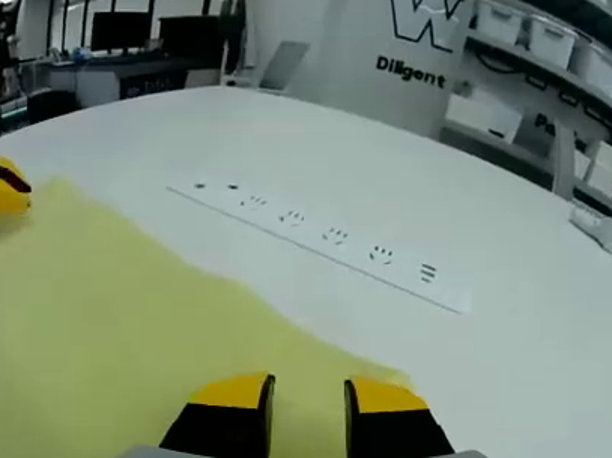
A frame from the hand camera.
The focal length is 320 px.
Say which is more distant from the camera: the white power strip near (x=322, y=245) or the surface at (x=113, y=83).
It's the surface at (x=113, y=83).
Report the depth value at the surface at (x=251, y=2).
192.4 cm from the camera.
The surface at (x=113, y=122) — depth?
The depth is 46.7 cm.
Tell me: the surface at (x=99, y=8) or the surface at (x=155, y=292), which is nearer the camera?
The surface at (x=155, y=292) is closest.
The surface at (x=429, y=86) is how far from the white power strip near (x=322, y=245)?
roughly 227.5 cm
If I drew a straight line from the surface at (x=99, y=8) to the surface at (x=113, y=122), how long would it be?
The distance is about 534.7 cm.
